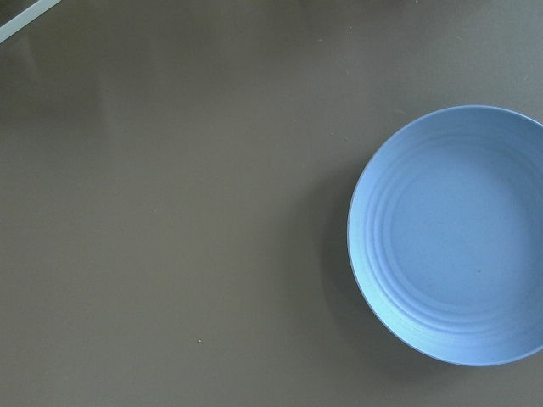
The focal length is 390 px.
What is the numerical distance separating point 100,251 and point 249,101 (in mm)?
197

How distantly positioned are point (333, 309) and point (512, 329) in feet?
0.517

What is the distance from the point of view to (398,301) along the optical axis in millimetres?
355

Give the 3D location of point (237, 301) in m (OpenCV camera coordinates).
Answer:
(-0.032, 0.088, 0.364)

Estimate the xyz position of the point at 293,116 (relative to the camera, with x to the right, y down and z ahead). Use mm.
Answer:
(20, -84, 370)

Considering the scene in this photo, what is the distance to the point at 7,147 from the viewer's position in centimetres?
36.8

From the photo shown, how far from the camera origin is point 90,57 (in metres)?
0.371

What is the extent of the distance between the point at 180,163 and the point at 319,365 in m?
0.226

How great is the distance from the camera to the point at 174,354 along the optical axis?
36.1cm

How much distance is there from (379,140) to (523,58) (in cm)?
15.8

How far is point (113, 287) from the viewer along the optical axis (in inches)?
14.31

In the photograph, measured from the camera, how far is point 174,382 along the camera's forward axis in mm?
360

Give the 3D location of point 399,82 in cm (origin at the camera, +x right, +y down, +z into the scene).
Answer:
(12.0, -11.6, 37.3)

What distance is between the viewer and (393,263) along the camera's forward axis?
0.361 meters

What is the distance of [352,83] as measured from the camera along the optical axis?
14.65 inches

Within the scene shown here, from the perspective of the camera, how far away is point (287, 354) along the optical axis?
1.188 feet

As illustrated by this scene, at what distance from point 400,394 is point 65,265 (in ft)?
1.082

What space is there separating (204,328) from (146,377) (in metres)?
0.069
